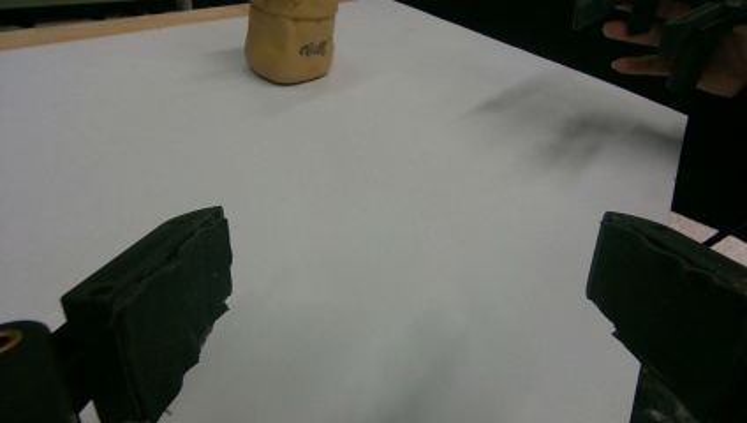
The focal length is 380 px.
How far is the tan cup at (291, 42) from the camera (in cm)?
34.1
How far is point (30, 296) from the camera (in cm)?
16.4
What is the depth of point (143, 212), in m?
0.210
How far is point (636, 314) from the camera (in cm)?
6.5
